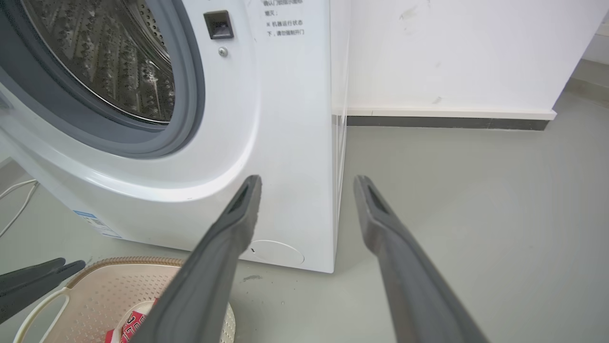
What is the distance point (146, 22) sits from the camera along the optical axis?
0.605 m

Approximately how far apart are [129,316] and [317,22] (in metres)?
0.638

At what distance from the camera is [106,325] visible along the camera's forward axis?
43.8 cm

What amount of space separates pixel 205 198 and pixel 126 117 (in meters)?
0.224

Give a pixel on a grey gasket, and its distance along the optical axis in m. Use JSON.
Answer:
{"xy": [190, 95], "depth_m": 0.258}

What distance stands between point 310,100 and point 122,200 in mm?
424

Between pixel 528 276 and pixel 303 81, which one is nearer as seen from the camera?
pixel 303 81

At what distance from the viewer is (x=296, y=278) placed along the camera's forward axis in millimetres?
509

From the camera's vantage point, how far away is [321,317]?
1.479ft

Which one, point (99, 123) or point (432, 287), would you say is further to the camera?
point (99, 123)

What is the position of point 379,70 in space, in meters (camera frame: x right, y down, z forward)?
(0.251, -0.320, 0.758)

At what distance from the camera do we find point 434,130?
0.830 metres

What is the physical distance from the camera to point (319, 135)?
0.801ft

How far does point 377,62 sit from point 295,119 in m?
0.634

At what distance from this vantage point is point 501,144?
2.436ft

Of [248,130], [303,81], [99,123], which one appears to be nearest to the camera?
[303,81]

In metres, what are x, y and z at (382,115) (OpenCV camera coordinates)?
(0.293, -0.196, 0.857)

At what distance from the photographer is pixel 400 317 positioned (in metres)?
0.063
